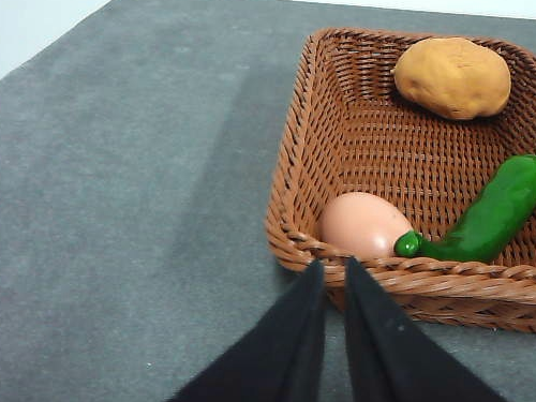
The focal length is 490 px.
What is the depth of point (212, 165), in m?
0.35
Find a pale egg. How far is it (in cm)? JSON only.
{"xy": [362, 225], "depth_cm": 24.4}
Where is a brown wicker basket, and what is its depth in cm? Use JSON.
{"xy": [304, 145], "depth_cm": 27.5}
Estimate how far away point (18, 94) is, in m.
0.42
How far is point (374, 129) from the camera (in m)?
0.40
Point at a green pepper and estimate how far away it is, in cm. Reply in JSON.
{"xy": [489, 213], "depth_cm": 27.3}
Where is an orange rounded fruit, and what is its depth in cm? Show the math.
Position in the image: (451, 78)
Endpoints: (402, 54), (507, 102)
Span in pixels = √((507 − 402)² + (102 − 54)²) = 115 px
Actual span ≈ 9.3 cm
Distance = focal length × actual span ÷ span in pixels = 490 × 9.3 ÷ 115 = 39.6 cm
